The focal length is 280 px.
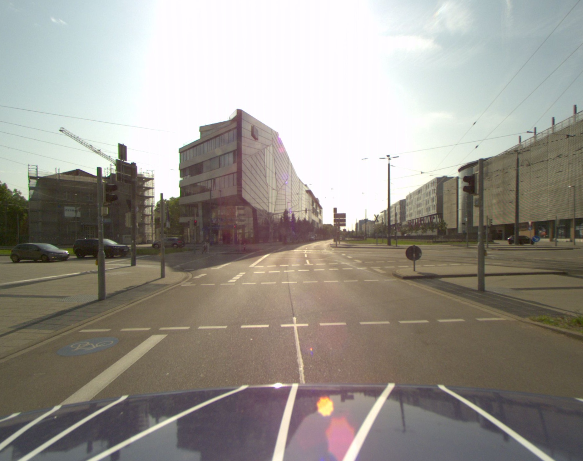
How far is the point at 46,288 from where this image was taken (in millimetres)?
9497

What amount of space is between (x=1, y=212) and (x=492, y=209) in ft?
409

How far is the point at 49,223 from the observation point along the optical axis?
5403 cm

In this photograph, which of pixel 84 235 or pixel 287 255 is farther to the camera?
pixel 84 235

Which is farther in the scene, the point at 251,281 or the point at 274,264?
the point at 274,264

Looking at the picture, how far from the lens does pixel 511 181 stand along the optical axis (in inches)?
2838

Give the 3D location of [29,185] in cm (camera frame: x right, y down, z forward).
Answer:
(-4620, -780, 5115)

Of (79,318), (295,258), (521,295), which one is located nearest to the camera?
(79,318)

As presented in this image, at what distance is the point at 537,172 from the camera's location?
62.9 m

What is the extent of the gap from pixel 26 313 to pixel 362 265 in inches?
539

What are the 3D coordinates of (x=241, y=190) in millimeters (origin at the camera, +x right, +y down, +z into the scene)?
(-7962, -6228, 45557)

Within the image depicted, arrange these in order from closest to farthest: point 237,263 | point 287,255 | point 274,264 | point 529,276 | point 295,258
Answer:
1. point 529,276
2. point 274,264
3. point 237,263
4. point 295,258
5. point 287,255

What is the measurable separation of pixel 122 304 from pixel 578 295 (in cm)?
1204

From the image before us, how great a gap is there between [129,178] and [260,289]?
1288 centimetres

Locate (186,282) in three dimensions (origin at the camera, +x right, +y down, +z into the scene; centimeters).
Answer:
(-424, 212, 1150)

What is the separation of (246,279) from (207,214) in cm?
4852

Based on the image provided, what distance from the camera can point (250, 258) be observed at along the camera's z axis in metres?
22.0

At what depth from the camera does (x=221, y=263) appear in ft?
61.7

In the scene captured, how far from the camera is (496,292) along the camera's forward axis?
788 cm

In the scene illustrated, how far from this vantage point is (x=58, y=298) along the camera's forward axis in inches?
321

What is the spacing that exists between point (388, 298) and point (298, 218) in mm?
67021

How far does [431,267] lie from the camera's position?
1423cm

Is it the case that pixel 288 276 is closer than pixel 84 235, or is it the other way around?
pixel 288 276
